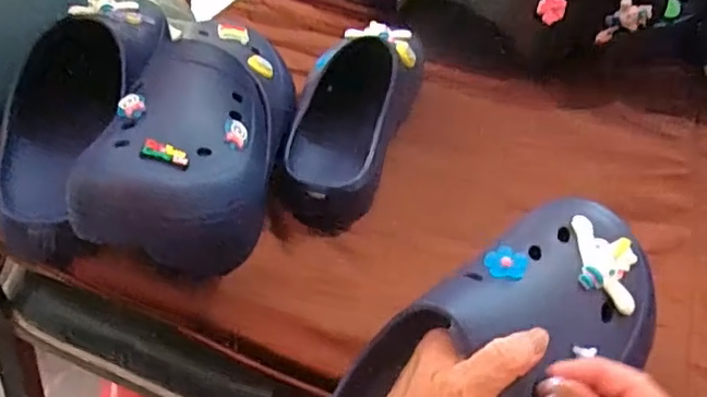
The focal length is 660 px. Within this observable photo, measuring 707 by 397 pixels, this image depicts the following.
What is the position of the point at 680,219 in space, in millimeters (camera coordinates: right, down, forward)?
(278, 18, 560)

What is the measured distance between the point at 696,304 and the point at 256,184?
334mm

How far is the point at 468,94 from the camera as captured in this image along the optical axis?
67.5 cm

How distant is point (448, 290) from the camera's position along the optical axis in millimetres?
385

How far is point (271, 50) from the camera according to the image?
2.074ft

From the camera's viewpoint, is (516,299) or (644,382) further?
(516,299)

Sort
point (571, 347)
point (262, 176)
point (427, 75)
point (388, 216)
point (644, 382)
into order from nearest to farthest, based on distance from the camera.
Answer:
1. point (644, 382)
2. point (571, 347)
3. point (262, 176)
4. point (388, 216)
5. point (427, 75)

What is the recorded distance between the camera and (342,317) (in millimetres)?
491

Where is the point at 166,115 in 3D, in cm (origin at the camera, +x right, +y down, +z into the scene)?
(-12.1, -5.4, 42.6)

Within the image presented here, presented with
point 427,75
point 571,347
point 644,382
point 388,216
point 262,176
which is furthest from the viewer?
point 427,75

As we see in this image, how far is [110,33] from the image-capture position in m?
0.55

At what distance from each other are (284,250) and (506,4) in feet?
1.26

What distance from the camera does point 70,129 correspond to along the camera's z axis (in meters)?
0.53

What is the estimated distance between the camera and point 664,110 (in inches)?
27.14

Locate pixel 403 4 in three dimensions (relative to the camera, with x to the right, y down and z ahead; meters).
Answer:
(0.058, -0.226, 0.769)

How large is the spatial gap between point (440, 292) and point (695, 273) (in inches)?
9.95

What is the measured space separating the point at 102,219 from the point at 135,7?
34.4 cm

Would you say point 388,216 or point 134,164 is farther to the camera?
point 388,216

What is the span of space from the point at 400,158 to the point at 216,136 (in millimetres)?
220

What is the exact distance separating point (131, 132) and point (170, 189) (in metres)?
0.05

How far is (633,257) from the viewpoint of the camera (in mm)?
405

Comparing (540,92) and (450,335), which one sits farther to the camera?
(540,92)

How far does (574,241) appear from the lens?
41.4 cm
